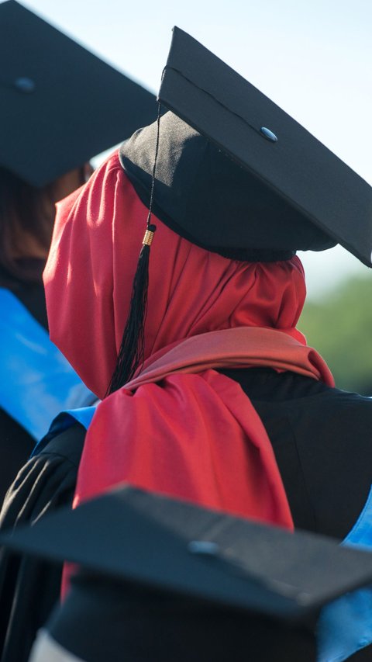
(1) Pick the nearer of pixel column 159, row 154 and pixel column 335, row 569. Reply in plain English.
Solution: Checking pixel column 159, row 154 against pixel column 335, row 569, the one with less depth is pixel column 335, row 569.
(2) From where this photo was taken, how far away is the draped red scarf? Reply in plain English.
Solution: The draped red scarf is at a depth of 4.1 feet.
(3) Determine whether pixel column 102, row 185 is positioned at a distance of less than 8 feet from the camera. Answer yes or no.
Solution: Yes
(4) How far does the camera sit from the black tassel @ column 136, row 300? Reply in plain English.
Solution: From the lens, the black tassel @ column 136, row 300 is about 4.3 feet away.
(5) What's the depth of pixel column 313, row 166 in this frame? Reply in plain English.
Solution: From the viewpoint of this photo, pixel column 313, row 166 is 4.5 feet away.
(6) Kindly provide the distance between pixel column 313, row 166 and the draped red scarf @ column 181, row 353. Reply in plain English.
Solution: The distance of pixel column 313, row 166 from the draped red scarf @ column 181, row 353 is about 0.8 feet.
